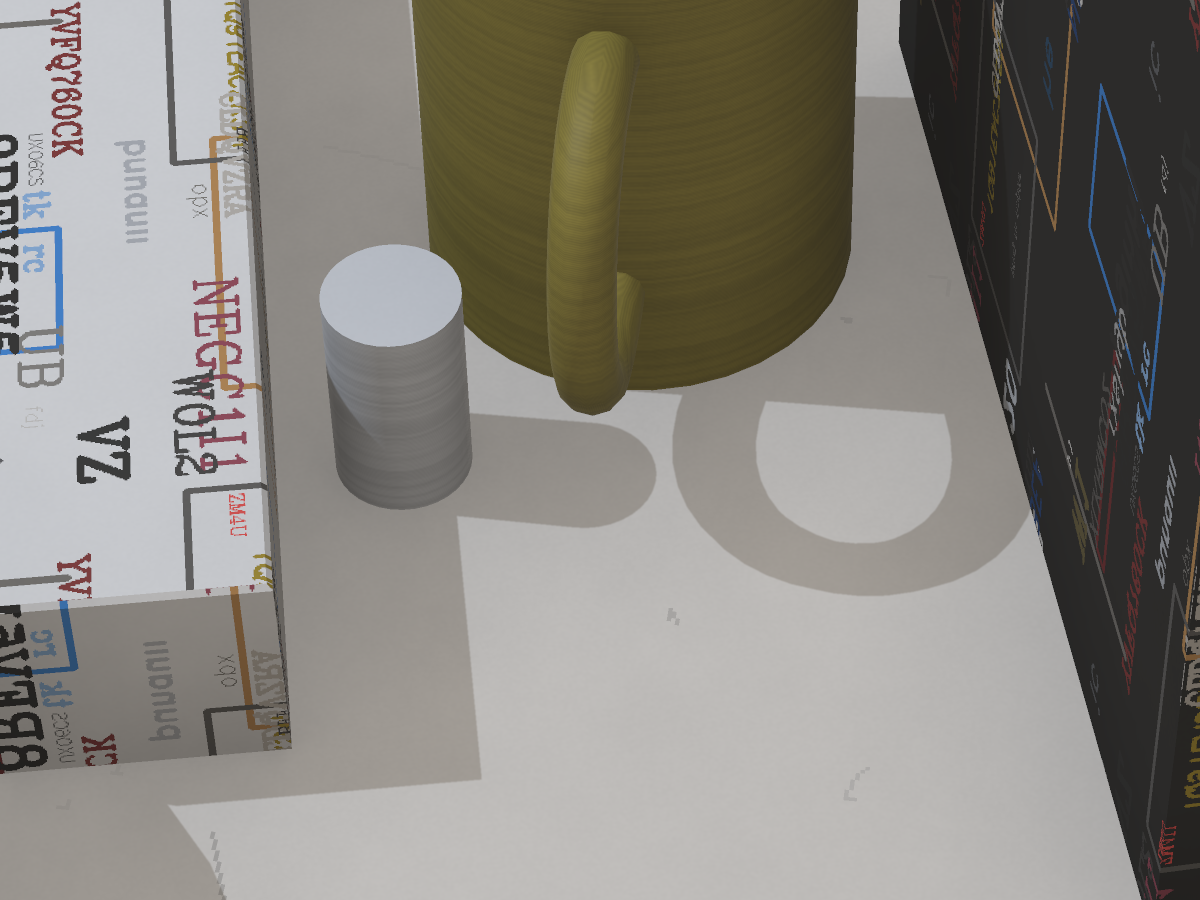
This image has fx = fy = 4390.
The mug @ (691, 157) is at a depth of 64.8 cm.
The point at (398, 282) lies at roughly 65.1 cm from the camera.
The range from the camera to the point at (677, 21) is 62.8 cm.
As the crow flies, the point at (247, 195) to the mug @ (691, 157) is 6.9 cm.
